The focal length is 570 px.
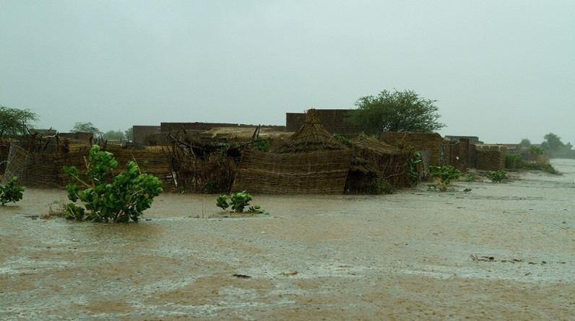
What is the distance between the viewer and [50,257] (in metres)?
5.49

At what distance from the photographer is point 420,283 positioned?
4.88 metres

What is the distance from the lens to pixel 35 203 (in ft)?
35.3

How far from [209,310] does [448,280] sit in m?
2.21

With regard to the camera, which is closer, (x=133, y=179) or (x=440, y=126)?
(x=133, y=179)

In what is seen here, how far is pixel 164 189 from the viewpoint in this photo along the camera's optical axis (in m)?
14.4

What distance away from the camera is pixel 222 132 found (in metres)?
24.8

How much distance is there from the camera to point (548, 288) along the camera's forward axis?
481 cm

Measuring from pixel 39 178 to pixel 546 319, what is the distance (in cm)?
1347

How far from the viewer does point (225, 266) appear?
534 cm

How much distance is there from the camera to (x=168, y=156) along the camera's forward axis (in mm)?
14414

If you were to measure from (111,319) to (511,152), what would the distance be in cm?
3856

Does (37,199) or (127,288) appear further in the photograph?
(37,199)

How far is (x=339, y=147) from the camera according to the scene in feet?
48.6

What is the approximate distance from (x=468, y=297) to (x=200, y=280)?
219 centimetres

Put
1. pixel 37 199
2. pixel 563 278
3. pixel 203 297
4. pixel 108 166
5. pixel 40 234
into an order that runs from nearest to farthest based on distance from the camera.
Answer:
pixel 203 297
pixel 563 278
pixel 40 234
pixel 108 166
pixel 37 199

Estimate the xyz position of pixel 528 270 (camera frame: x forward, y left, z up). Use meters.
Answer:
(5.48, -2.32, -1.06)

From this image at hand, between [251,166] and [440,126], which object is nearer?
[251,166]

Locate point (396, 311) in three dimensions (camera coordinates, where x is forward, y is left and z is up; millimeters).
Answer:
(4125, -787, -1092)

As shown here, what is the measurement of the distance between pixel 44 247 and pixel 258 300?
291cm

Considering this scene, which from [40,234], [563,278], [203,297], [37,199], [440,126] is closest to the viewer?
[203,297]

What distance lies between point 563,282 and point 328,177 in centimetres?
899

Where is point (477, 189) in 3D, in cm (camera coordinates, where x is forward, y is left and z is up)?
(1711, -571, -87)
